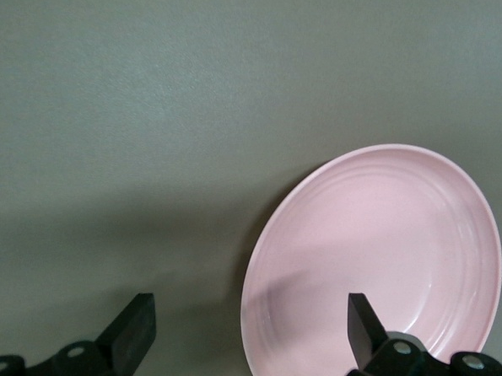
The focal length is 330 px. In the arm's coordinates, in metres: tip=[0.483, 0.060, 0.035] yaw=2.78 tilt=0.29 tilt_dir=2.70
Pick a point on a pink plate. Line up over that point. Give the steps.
Pink plate: at (379, 249)
Going straight down, the gripper lands at: (243, 283)
Gap right in the picture ~ 0.104 m
Gap up in the picture ~ 0.000 m
Picture right, in the arm's axes = (cos(yaw), sin(yaw)) = (cos(2.78), sin(2.78)) = (-0.935, 0.354)
Picture up, in the arm's axes = (-sin(yaw), cos(yaw)) = (-0.354, -0.935)
Move = gap right * picture right + gap up * picture up = 0.104 * (-0.935, 0.354) + 0.000 * (-0.354, -0.935) = (-0.097, 0.037) m
New position = tip + move = (0.483, 0.060) + (-0.097, 0.037) = (0.386, 0.097) m
Length of the move = sqrt((-0.097)**2 + 0.037**2) = 0.104 m
Lined up already (within 0.02 m)? 0.104 >= 0.02, so no
